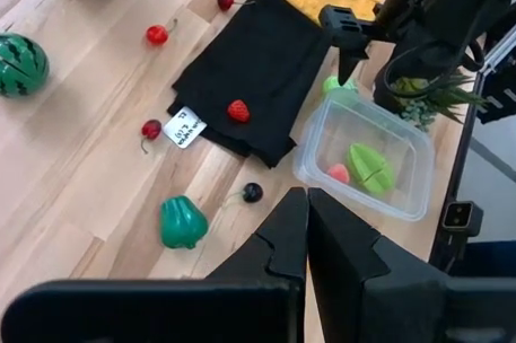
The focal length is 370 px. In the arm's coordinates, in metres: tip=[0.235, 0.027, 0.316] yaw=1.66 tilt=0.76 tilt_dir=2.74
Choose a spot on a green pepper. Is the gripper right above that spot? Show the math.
Green pepper: pixel (184, 225)
Going straight down, the gripper lands at: (170, 242)
Gap right in the picture ≈ 0.013 m
Gap up in the picture ≈ 0.017 m
Picture right, in the arm's axes = (cos(yaw), sin(yaw)) = (cos(1.66), sin(1.66)) = (-0.089, 0.996)
Picture up, in the arm's axes = (-sin(yaw), cos(yaw)) = (-0.996, -0.089)
Move = gap right × picture right + gap up × picture up = 0.013 × (-0.089, 0.996) + 0.017 × (-0.996, -0.089) = (-0.018, 0.011) m
New position = tip + move = (0.235, 0.027) + (-0.018, 0.011) = (0.217, 0.038) m
Length of the move = √((-0.018)² + 0.011²) = 0.021 m
Lined up (within 0.02 m)? 0.021 ≥ 0.02, so no
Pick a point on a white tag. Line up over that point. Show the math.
White tag: pixel (184, 126)
Going straight down, the gripper lands at: (170, 242)
Gap right in the picture ≈ 0.009 m
Gap up in the picture ≈ 0.136 m
Picture right, in the arm's axes = (cos(yaw), sin(yaw)) = (cos(1.66), sin(1.66)) = (-0.089, 0.996)
Picture up, in the arm's axes = (-sin(yaw), cos(yaw)) = (-0.996, -0.089)
Move = gap right × picture right + gap up × picture up = 0.009 × (-0.089, 0.996) + 0.136 × (-0.996, -0.089) = (-0.136, -0.003) m
New position = tip + move = (0.235, 0.027) + (-0.136, -0.003) = (0.099, 0.024) m
Length of the move = √((-0.136)² + (-0.003)²) = 0.136 m
Lined up already (within 0.02 m)? 0.136 ≥ 0.02, so no
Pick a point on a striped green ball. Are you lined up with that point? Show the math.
Striped green ball: pixel (9, 61)
Going straight down, the gripper lands at: (170, 242)
Gap right in the picture ≈ -0.162 m
Gap up in the picture ≈ 0.157 m
Picture right, in the arm's axes = (cos(yaw), sin(yaw)) = (cos(1.66), sin(1.66)) = (-0.089, 0.996)
Picture up, in the arm's axes = (-sin(yaw), cos(yaw)) = (-0.996, -0.089)
Move = gap right × picture right + gap up × picture up = -0.162 × (-0.089, 0.996) + 0.157 × (-0.996, -0.089) = (-0.142, -0.175) m
New position = tip + move = (0.235, 0.027) + (-0.142, -0.175) = (0.093, -0.148) m
Length of the move = √((-0.142)² + (-0.175)²) = 0.225 m
Lined up (within 0.02 m)? 0.225 ≥ 0.02, so no
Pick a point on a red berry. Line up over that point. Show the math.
Red berry: pixel (157, 33)
Going straight down, the gripper lands at: (170, 242)
Gap right in the picture ≈ -0.034 m
Gap up in the picture ≈ 0.243 m
Picture right, in the arm's axes = (cos(yaw), sin(yaw)) = (cos(1.66), sin(1.66)) = (-0.089, 0.996)
Picture up, in the arm's axes = (-sin(yaw), cos(yaw)) = (-0.996, -0.089)
Move = gap right × picture right + gap up × picture up = -0.034 × (-0.089, 0.996) + 0.243 × (-0.996, -0.089) = (-0.239, -0.055) m
New position = tip + move = (0.235, 0.027) + (-0.239, -0.055) = (-0.004, -0.028) m
Length of the move = √((-0.239)² + (-0.055)²) = 0.245 m
Lined up already (within 0.02 m)? 0.245 ≥ 0.02, so no
